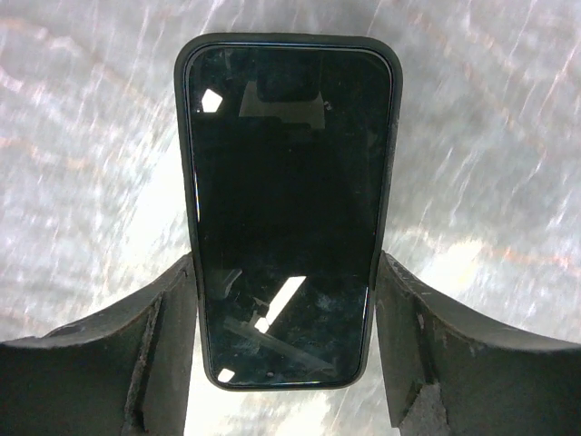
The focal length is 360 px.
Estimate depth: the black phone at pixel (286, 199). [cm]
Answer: 12.9 centimetres
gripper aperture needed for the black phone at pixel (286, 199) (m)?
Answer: 0.074 metres
